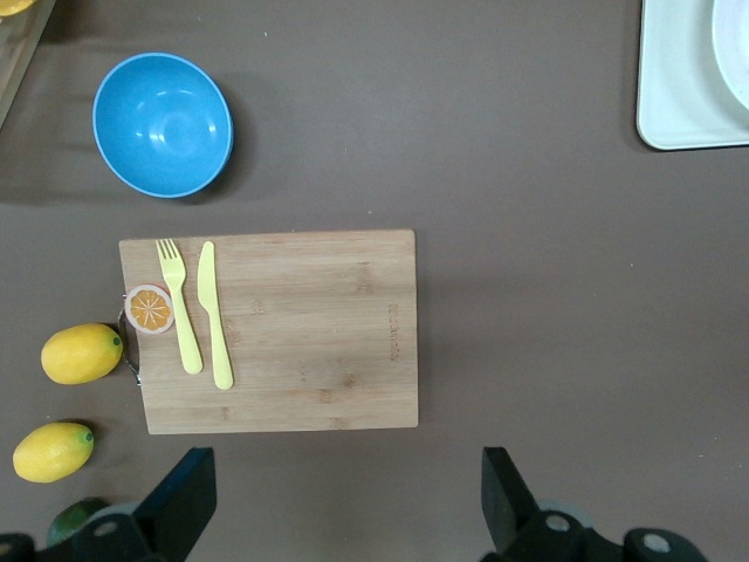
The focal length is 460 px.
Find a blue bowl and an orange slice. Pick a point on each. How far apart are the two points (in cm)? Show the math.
Blue bowl: at (162, 120), depth ≈ 47.2 cm
Orange slice: at (149, 313), depth ≈ 51.3 cm
Difference in the image plane ≈ 20.8 cm
Depth difference = 51.3 - 47.2 = 4.1 cm
Total distance = √(difference in the image plane² + depth difference²) = √(20.8² + 4.1²) = 21.2 cm
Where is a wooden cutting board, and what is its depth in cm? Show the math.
Pixel: (318, 305)
Edges: (137, 336), (415, 328)
Size in the image = √((415 - 137)² + (336 - 328)²) = 278 px
Real size ≈ 32.2 cm
Depth = focal length × real size / size in the image = 460 × 32.2 / 278 = 53.3 cm
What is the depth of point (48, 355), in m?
0.483
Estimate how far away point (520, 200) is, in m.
0.505
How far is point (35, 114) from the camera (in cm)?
48.6
